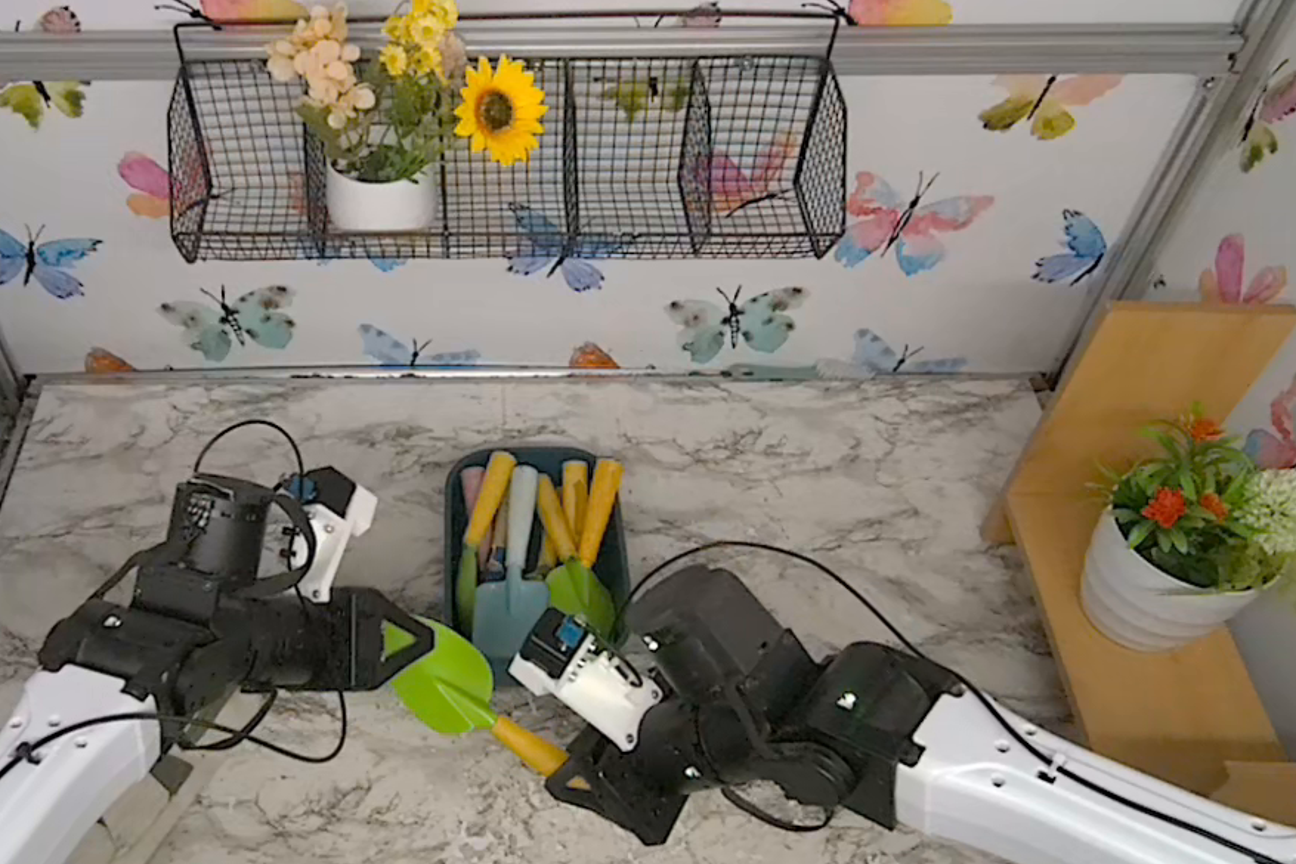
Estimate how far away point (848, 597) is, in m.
1.056
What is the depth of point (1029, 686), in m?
0.994
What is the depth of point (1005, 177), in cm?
105.9
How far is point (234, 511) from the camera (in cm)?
64.4
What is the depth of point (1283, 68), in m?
0.937
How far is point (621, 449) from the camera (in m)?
1.182
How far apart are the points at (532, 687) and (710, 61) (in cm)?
56.6
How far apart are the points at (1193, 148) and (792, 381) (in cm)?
42.4
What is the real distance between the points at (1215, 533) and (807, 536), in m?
0.353
